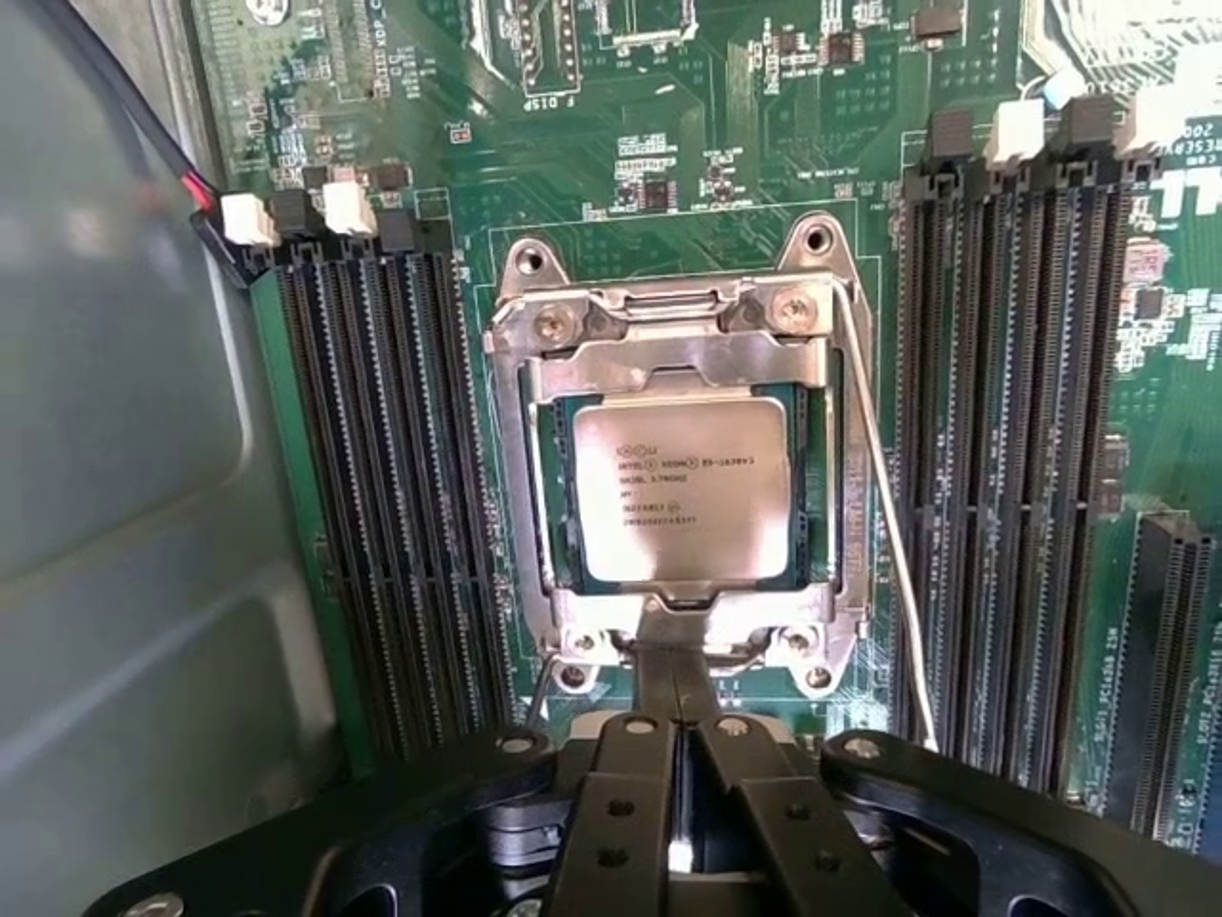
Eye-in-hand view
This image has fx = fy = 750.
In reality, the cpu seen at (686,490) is 1.7in wide.
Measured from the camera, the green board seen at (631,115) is 5.5in away.
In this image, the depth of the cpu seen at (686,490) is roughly 6.0in.
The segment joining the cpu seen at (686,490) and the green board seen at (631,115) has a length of 2.9in.
